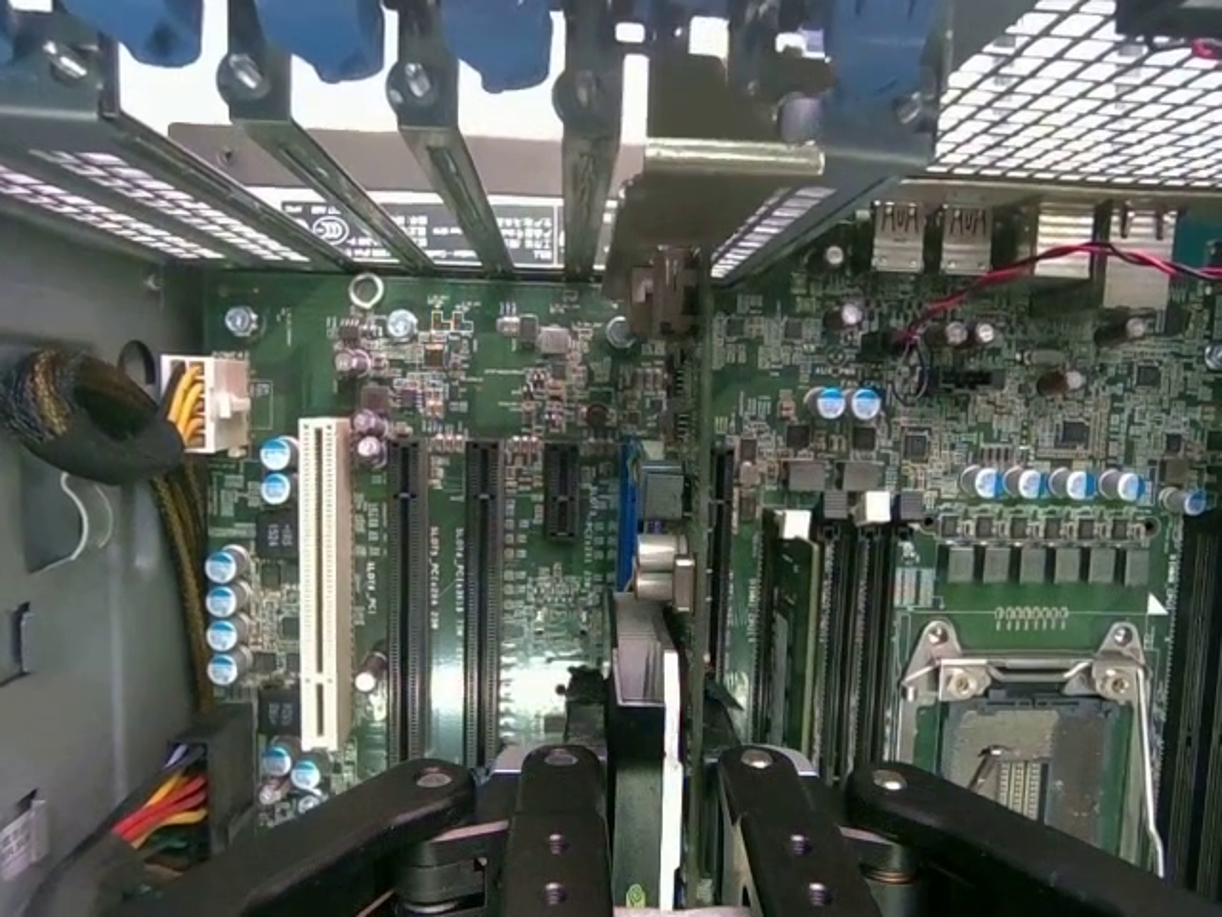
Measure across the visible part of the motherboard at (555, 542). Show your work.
Actual size ≈ 27.3 cm
Opposite edges: (211, 527), (1176, 571)
Size in pixels = √((1176 − 211)² + (571 − 527)²) = 966 px
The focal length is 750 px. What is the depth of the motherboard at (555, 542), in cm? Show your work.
Distance from the camera = focal length × actual size / size in pixels = 750 × 27.3 / 966 = 21.2 cm
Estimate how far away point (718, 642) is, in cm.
20.8
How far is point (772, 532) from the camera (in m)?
0.203
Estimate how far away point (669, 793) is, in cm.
12.1
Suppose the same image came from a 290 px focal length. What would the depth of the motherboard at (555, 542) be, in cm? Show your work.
Distance from the camera = focal length × actual size / size in pixels = 290 × 27.3 / 966 = 8.2 cm
